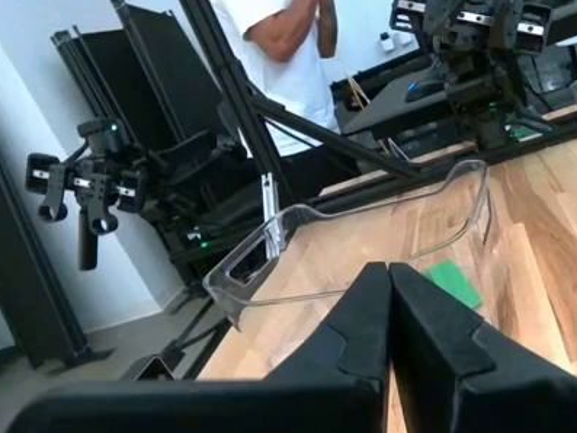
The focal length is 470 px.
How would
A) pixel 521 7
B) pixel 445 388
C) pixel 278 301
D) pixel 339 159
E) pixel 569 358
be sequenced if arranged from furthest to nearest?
1. pixel 339 159
2. pixel 521 7
3. pixel 278 301
4. pixel 569 358
5. pixel 445 388

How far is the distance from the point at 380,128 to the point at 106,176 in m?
0.654

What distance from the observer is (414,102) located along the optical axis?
3.730 ft

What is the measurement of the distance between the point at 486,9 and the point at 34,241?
3.041m

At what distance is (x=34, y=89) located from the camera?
2.686 meters

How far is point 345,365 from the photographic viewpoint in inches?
2.42

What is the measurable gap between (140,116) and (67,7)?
30.18 inches

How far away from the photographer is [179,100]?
290.0 cm

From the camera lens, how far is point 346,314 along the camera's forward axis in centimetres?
7.8

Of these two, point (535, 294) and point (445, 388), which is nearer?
point (445, 388)

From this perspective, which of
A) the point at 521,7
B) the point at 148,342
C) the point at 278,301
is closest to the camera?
the point at 278,301

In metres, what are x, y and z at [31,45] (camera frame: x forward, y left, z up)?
(2.709, 1.384, 0.930)

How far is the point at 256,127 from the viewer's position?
2.606 ft

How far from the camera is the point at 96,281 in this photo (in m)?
3.258

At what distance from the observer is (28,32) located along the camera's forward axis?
271.4 cm

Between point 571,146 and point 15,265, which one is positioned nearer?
point 571,146

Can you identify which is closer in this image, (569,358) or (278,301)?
(569,358)

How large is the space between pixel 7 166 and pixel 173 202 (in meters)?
2.395

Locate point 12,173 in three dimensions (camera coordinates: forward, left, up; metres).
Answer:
(2.884, 1.559, 0.248)

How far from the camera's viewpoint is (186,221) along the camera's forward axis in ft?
3.181

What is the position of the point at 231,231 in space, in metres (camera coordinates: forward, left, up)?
(0.930, 0.106, -0.029)

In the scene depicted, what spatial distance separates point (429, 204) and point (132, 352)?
261.7 cm

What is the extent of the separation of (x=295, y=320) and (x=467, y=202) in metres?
0.357
